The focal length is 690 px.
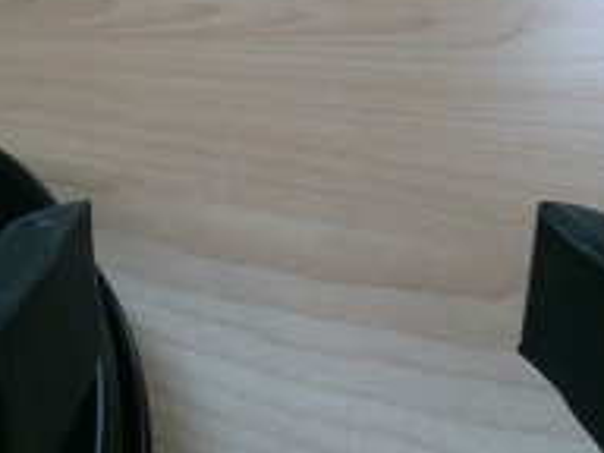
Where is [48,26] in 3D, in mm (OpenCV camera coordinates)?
(-108, -85, 283)

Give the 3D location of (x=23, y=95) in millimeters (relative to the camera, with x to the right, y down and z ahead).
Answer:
(-109, -51, 258)

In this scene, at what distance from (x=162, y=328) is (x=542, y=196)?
0.11m

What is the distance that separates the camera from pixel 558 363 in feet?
0.32

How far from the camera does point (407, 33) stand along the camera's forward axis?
248 millimetres

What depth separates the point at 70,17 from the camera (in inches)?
11.20

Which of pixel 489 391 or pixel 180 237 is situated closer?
pixel 489 391

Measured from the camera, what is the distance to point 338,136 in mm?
223

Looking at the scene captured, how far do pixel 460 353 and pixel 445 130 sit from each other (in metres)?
0.08

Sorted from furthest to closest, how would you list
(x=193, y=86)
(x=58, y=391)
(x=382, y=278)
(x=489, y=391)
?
(x=193, y=86) > (x=382, y=278) > (x=489, y=391) > (x=58, y=391)

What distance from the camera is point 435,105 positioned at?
225 millimetres

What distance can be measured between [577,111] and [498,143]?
0.088 feet

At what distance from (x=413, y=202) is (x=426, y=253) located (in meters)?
0.02

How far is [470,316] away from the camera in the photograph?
181 millimetres

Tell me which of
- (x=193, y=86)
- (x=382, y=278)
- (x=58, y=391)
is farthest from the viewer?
(x=193, y=86)

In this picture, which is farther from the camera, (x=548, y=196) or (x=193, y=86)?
(x=193, y=86)

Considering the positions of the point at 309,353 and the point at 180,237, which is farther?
the point at 180,237

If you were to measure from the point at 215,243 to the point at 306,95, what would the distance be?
0.213ft

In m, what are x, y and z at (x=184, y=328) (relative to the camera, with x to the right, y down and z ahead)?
(-0.033, 0.028, 0.190)

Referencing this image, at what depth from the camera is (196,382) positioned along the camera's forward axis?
7.09 inches

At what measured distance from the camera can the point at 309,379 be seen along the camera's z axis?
0.579 ft

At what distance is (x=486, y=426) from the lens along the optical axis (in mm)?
164

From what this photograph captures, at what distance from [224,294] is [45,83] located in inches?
5.02
